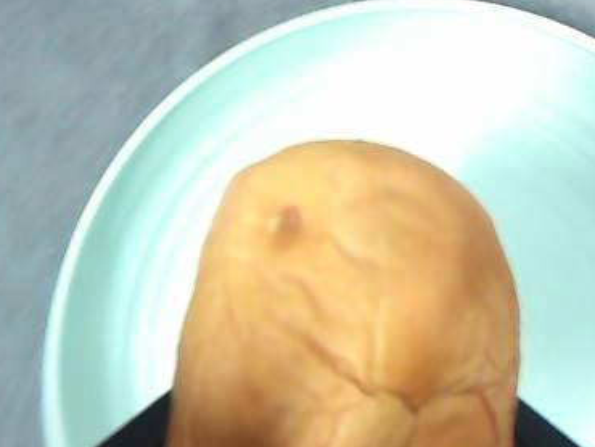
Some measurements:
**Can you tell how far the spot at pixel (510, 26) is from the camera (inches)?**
8.1 inches

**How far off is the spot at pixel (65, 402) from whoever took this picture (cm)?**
20.5 centimetres

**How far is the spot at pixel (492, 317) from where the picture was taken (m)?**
0.087 metres

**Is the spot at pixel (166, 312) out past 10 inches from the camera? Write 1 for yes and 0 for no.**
0

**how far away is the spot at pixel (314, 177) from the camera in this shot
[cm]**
8.9 centimetres

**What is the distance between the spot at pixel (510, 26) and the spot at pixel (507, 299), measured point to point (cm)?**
13.6 centimetres

